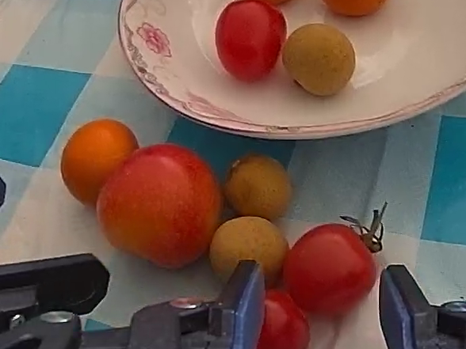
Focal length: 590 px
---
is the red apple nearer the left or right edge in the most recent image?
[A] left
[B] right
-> [A]
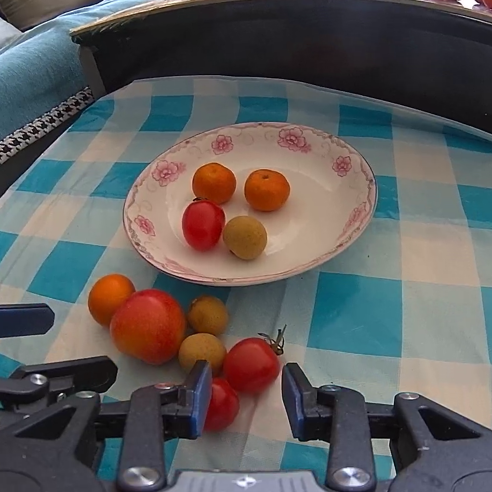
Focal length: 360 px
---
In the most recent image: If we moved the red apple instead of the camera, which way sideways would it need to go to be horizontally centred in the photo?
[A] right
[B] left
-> [A]
